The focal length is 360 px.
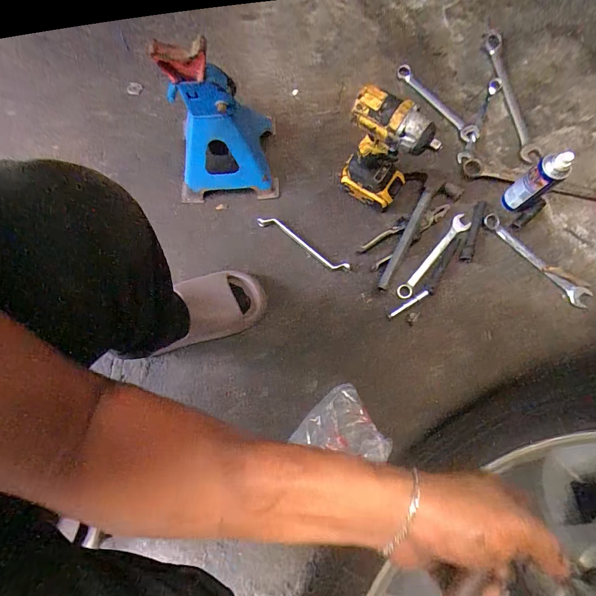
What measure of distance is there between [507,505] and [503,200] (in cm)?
67.1

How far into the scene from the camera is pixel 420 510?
22.0cm

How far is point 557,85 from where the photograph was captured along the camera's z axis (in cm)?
80.9

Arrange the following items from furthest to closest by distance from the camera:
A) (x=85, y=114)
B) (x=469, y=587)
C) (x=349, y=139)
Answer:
1. (x=85, y=114)
2. (x=349, y=139)
3. (x=469, y=587)

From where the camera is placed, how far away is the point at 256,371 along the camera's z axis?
68.8 cm

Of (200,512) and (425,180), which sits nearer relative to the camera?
(200,512)

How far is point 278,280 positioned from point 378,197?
252mm

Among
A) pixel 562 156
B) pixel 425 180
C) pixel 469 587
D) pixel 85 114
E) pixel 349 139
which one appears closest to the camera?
pixel 469 587

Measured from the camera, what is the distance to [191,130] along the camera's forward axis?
0.681 metres

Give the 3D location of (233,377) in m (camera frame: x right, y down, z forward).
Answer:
(-0.123, 0.152, 0.684)

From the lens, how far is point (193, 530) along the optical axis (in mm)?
239

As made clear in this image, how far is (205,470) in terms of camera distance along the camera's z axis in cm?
24.1

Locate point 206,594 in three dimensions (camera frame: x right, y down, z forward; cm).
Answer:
(-10.2, 33.2, 40.3)

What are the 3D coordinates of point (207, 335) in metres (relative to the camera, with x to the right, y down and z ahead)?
(-0.171, 0.071, 0.683)

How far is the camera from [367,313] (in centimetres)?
70.2

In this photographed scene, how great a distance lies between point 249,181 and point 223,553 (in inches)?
27.05

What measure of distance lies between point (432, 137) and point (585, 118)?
554mm

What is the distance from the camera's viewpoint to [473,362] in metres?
0.666

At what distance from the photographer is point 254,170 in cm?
70.5

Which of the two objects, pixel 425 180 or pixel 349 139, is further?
pixel 349 139

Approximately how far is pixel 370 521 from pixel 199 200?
0.671m

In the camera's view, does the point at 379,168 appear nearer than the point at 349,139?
Yes

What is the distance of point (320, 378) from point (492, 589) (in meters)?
0.474
